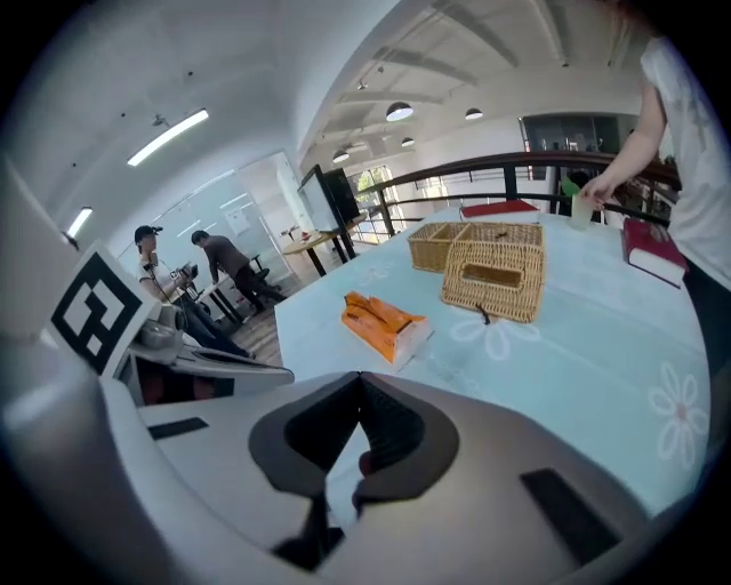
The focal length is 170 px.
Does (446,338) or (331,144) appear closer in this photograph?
(446,338)

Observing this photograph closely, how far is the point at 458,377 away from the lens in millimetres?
203

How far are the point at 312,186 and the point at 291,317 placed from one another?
3.145 ft

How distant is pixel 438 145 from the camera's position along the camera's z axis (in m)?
4.438

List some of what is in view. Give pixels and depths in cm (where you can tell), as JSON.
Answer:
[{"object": "orange tissue pack", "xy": [385, 323]}, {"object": "woven tissue holder", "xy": [493, 275], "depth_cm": 26.7}]

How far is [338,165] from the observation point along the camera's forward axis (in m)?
4.410

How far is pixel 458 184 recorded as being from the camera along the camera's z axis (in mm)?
4740

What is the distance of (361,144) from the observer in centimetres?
432.6

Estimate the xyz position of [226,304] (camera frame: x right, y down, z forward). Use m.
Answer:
(-2.192, 0.243, 2.317)

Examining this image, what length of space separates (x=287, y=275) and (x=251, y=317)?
1249 mm

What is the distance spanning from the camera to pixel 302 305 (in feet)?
1.721

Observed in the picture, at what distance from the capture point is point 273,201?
10.272ft

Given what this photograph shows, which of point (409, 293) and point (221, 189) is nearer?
point (409, 293)

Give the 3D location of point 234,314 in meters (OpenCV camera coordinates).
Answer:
(-2.127, 0.419, 2.427)

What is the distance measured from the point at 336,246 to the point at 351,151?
4.228 m

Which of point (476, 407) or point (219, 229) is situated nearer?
point (476, 407)

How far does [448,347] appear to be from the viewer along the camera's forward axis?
9.65 inches

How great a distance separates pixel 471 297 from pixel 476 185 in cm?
617.0
